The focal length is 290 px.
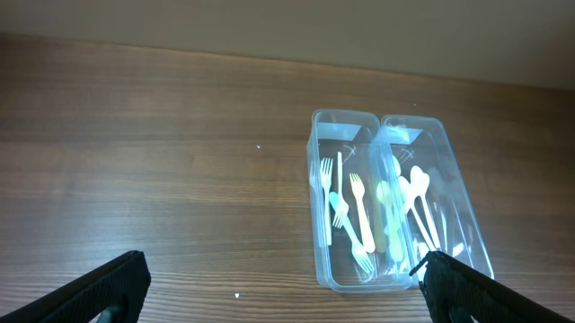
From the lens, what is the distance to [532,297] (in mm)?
541

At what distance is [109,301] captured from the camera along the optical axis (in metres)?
0.08

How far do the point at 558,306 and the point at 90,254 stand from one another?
835 mm

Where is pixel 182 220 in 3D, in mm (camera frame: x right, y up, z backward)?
(-185, -101, -509)

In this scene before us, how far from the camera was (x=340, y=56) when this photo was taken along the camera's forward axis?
71.9 centimetres

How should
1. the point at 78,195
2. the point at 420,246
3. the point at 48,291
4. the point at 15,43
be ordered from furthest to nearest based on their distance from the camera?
the point at 15,43
the point at 420,246
the point at 78,195
the point at 48,291

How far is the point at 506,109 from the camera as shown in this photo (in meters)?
0.77

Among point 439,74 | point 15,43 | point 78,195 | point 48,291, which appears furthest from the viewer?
point 439,74

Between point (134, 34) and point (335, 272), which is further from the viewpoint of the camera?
point (134, 34)

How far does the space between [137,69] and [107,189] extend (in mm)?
288

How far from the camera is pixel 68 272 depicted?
44.6 centimetres

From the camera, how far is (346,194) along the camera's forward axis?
576 millimetres

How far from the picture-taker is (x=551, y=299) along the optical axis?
546 millimetres

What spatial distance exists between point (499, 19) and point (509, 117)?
262 millimetres

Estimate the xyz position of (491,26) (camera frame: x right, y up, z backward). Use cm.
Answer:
(45.8, 30.7, -64.9)

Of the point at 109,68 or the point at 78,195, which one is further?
the point at 109,68

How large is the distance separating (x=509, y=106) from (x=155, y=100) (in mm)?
892

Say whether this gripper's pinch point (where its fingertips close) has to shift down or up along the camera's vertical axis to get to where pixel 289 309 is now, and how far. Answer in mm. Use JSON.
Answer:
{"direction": "down", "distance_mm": 205}

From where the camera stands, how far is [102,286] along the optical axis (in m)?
0.07

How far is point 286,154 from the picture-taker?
60.2 centimetres

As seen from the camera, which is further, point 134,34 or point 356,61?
point 356,61

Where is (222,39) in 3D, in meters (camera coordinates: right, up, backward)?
(-0.151, 0.282, -0.663)

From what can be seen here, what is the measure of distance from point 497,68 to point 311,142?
588 mm

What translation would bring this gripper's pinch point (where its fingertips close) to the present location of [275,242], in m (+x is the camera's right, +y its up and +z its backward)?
(-0.022, -0.108, -0.420)

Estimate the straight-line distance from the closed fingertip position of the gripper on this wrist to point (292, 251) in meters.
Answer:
0.44

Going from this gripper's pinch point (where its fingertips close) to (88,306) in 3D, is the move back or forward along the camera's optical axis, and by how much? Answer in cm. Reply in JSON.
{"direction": "back", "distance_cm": 2.7}

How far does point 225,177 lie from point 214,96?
198 millimetres
